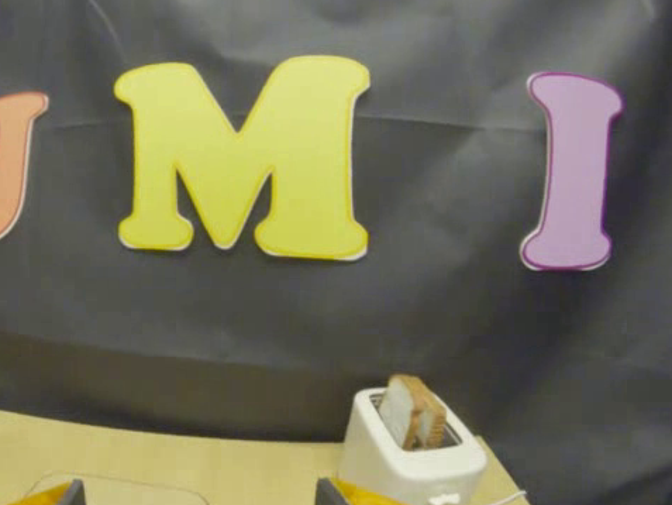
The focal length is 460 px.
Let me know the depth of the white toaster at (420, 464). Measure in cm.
Looks like 43.1 centimetres.

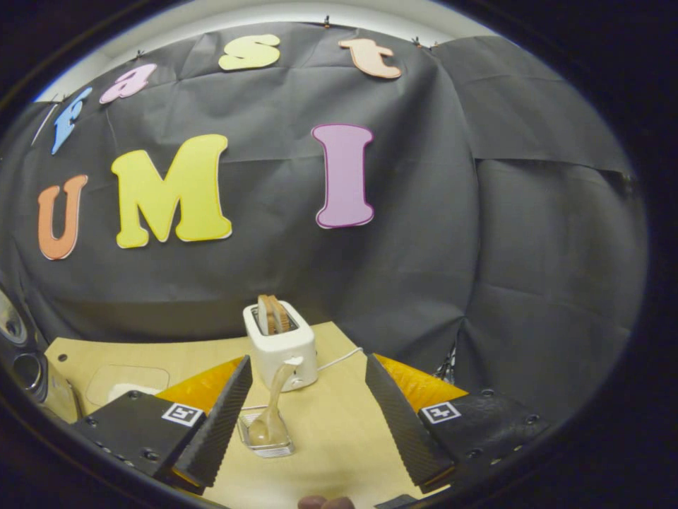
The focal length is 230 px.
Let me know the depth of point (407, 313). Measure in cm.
Looks like 67.2 centimetres.

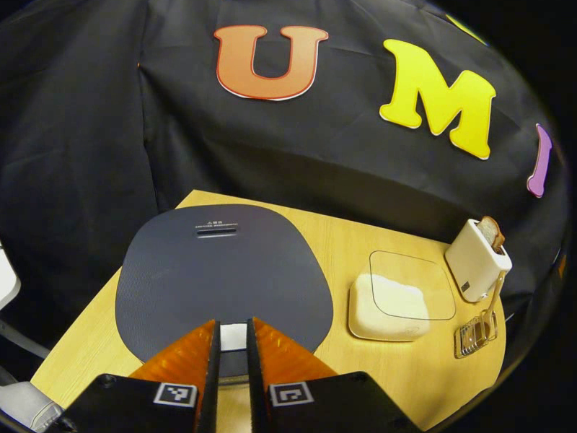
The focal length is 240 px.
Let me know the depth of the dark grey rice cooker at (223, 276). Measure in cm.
Looks like 19.4 centimetres.

